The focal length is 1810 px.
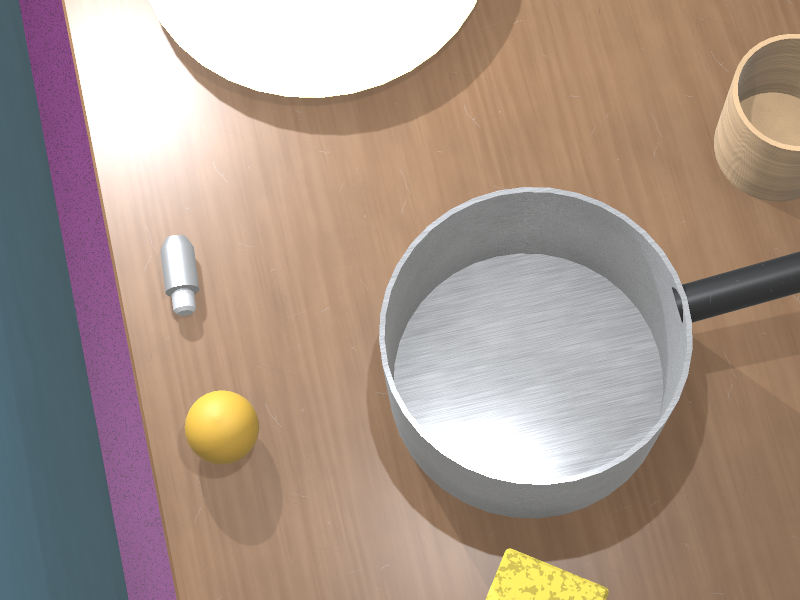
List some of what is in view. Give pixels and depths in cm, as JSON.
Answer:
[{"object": "pot", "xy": [544, 346], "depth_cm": 107.6}]

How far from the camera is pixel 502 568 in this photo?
1.010 meters

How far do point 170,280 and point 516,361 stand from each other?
21.1cm

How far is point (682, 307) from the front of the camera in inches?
38.90

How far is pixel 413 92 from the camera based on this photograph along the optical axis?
113.7 cm

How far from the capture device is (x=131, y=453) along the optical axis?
78.17 inches

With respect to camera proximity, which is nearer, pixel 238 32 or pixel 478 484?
pixel 478 484

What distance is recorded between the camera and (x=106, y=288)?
80.67 inches

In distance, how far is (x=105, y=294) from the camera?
2.047 metres

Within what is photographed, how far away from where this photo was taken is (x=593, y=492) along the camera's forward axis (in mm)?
1009

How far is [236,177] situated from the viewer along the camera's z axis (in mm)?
1120

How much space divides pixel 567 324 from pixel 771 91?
0.200 meters

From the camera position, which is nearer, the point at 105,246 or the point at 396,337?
the point at 396,337

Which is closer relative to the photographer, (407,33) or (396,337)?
(396,337)

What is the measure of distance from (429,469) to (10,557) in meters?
0.435

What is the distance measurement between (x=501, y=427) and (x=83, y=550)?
0.743m

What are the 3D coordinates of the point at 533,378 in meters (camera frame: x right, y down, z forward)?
(0.079, 0.046, 1.070)

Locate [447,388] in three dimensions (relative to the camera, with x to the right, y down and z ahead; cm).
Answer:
(2.8, 5.2, 106.9)
